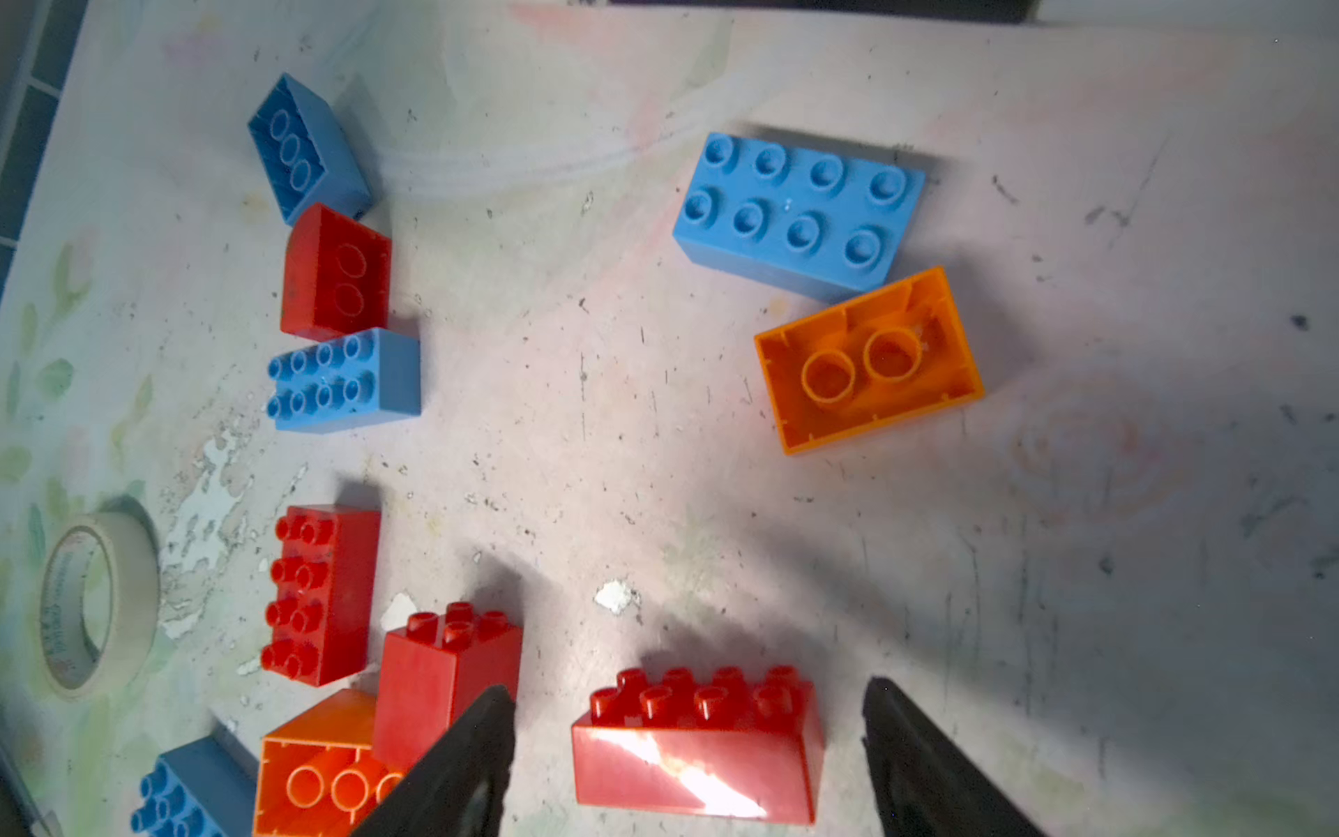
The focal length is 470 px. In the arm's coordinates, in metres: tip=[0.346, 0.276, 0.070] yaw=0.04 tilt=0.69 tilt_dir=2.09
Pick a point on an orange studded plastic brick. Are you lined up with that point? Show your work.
Orange studded plastic brick: at (872, 364)
Going straight down, the gripper lands at: (742, 632)
Error right in the image ≈ 0.040 m
Error up in the image ≈ 0.073 m
Image right, in the arm's axes = (cos(yaw), sin(yaw)) = (cos(0.04), sin(0.04)) = (0.999, 0.040)
Image up, in the arm's axes = (-sin(yaw), cos(yaw)) = (-0.040, 0.999)
Move = error right × image right + error up × image up = 0.040 × (0.999, 0.040) + 0.073 × (-0.040, 0.999) = (0.037, 0.075) m
New position = tip + move = (0.346, 0.276) + (0.037, 0.075) = (0.383, 0.351) m
Distance to move = √(0.037² + 0.075²) = 0.084 m
Lined up (within 0.02 m)? 0.084 ≥ 0.02, so no
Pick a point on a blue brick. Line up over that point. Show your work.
Blue brick: at (797, 219)
Going straight down, the gripper lands at: (742, 632)
Error right in the image ≈ 0.023 m
Error up in the image ≈ 0.109 m
Image right, in the arm's axes = (cos(yaw), sin(yaw)) = (cos(0.04), sin(0.04)) = (0.999, 0.040)
Image up, in the arm's axes = (-sin(yaw), cos(yaw)) = (-0.040, 0.999)
Move = error right × image right + error up × image up = 0.023 × (0.999, 0.040) + 0.109 × (-0.040, 0.999) = (0.019, 0.110) m
New position = tip + move = (0.346, 0.276) + (0.019, 0.110) = (0.365, 0.386) m
Distance to move = √(0.019² + 0.110²) = 0.112 m
Lined up before moving (within 0.02 m)? 0.112 ≥ 0.02, so no
